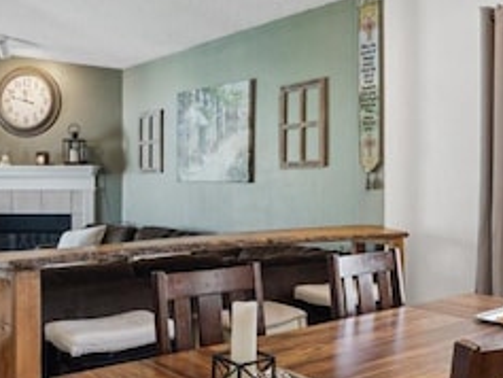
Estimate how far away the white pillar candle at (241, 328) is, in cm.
139.1
